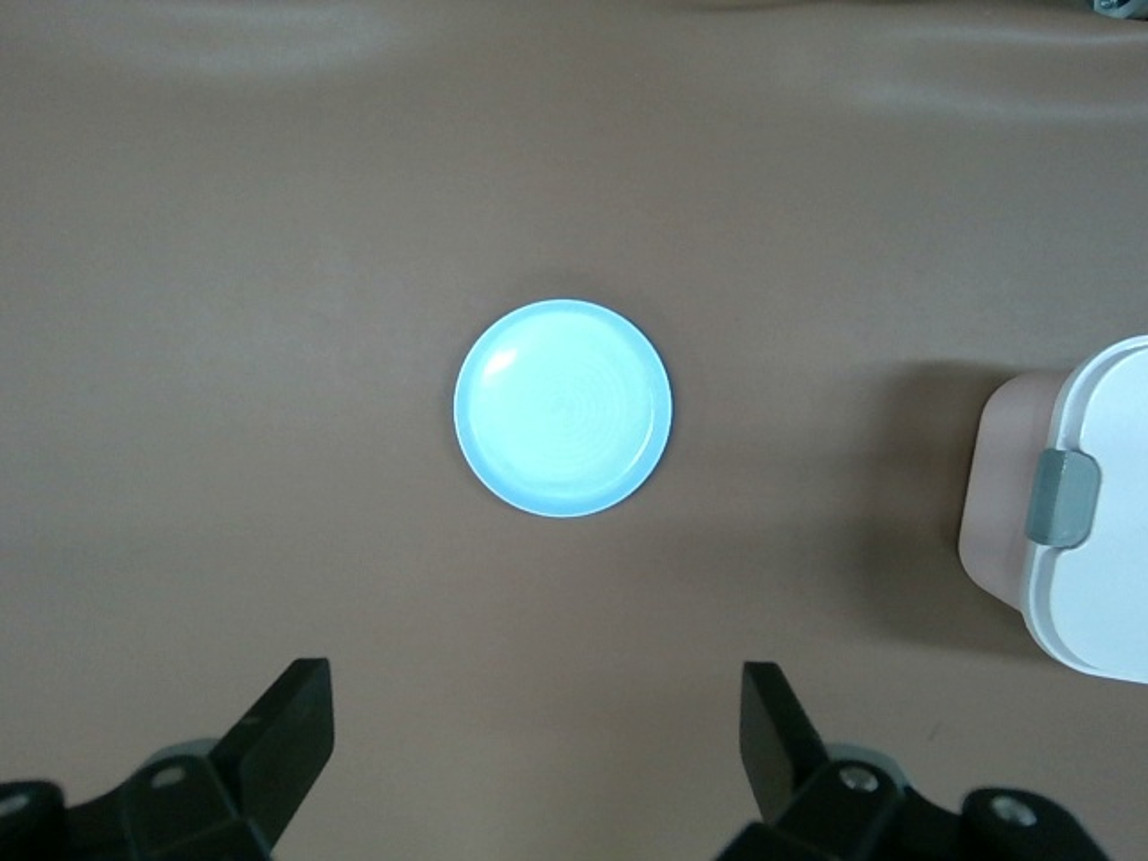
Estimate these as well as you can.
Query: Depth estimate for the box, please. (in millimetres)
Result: 463 mm
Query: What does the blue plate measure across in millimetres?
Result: 186 mm
